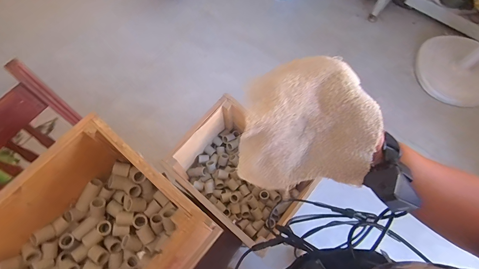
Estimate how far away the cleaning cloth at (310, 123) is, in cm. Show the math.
Endpoints: (242, 134), (383, 134)
Physical size ~ 15.1 cm
Apparent size = 383 - 242 = 141 px
Focal length ~ 290 px
Distance from the camera = focal length * physical size / apparent size = 290 * 15.1 / 141 = 31.1 cm
